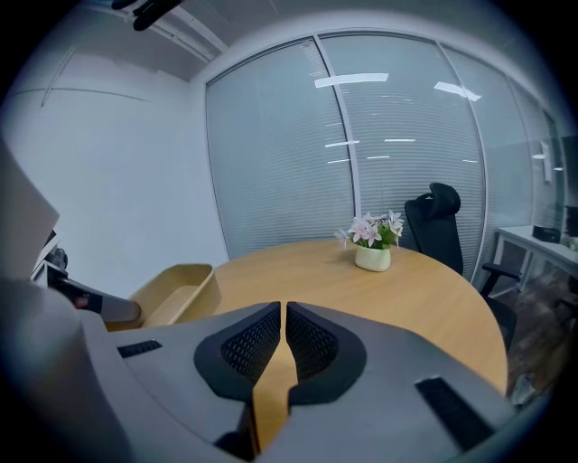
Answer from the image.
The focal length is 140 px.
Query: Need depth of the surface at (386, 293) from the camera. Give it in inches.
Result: 11.9
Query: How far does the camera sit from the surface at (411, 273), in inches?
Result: 13.7
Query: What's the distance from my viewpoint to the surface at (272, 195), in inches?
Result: 36.3
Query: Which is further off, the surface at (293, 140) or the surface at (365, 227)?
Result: surface at (293, 140)
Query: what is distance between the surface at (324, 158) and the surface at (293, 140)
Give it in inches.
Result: 9.1
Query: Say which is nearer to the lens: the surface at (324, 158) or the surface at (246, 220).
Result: surface at (324, 158)
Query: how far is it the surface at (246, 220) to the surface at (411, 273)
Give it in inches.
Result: 40.8
